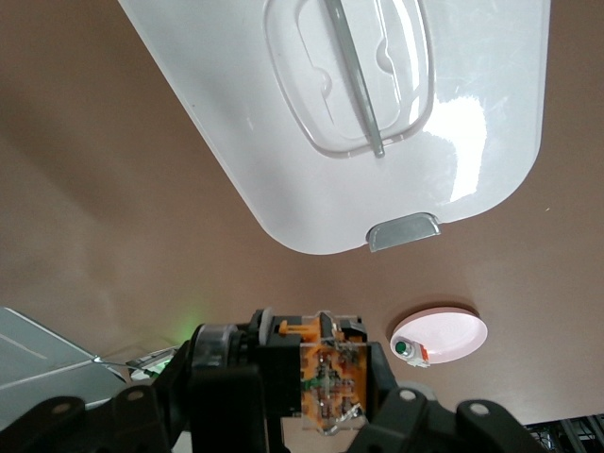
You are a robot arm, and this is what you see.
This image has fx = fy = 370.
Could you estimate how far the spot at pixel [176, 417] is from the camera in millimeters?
125 millimeters

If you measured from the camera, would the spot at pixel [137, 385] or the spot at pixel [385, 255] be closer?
the spot at pixel [137, 385]

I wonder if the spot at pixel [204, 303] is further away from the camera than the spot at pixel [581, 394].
no

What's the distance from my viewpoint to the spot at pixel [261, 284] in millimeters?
617 millimeters

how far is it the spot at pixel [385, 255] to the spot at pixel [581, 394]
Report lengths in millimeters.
761 millimeters

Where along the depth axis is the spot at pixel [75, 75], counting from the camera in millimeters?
386 millimeters

